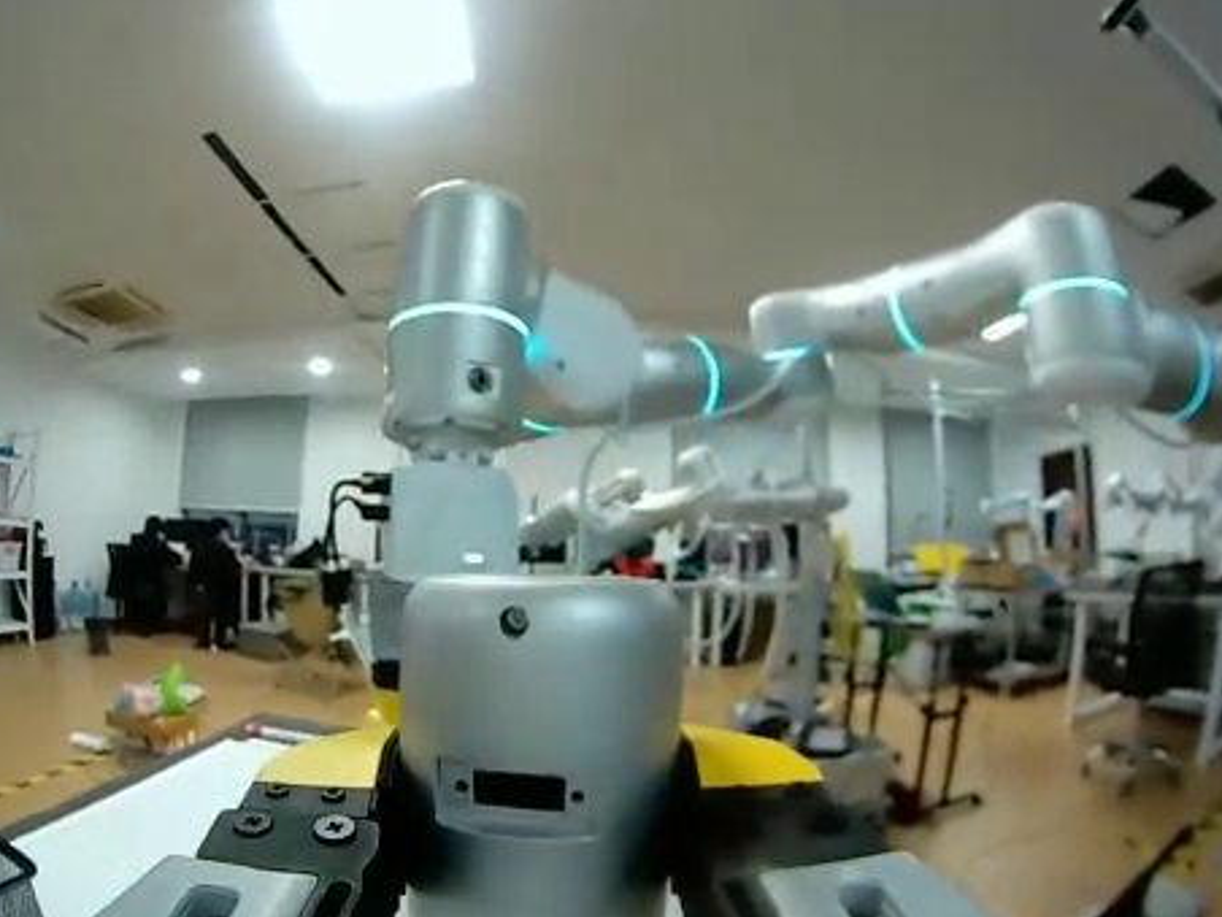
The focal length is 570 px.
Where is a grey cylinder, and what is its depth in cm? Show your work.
Pixel: (471, 277)
Edge pixels: (394, 308), (529, 325)
Size in pixels = √((529 - 394)² + (325 - 308)²) = 136 px
Real size ≈ 9.2 cm
Distance from the camera = focal length × real size / size in pixels = 570 × 9.2 / 136 = 38.6 cm
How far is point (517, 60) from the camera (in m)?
1.60
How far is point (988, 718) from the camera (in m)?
2.34
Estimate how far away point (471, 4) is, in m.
1.32
